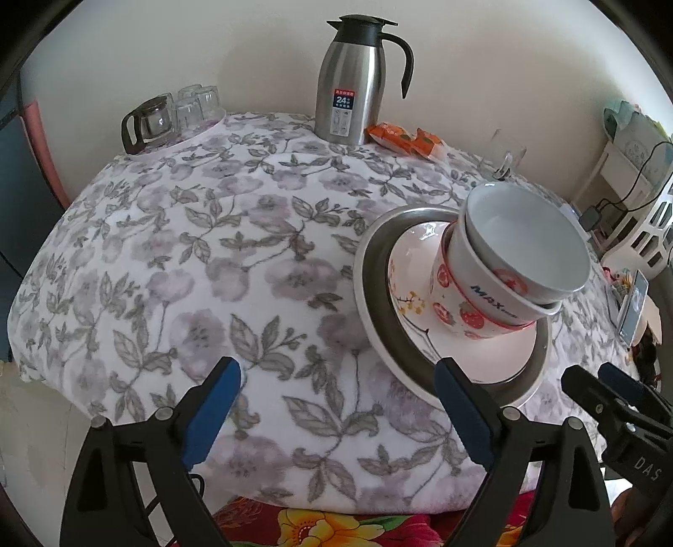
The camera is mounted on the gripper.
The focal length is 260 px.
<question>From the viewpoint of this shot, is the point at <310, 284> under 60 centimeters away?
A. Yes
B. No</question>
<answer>A</answer>
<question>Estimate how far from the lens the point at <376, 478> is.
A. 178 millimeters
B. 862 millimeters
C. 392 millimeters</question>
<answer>A</answer>
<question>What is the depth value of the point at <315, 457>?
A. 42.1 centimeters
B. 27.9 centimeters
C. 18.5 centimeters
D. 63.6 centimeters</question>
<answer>C</answer>
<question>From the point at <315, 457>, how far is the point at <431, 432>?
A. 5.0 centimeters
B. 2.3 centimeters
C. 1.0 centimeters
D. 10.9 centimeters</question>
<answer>D</answer>
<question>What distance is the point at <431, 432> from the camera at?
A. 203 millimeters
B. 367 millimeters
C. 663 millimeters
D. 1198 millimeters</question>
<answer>A</answer>
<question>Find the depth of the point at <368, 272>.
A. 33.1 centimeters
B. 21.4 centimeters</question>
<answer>B</answer>
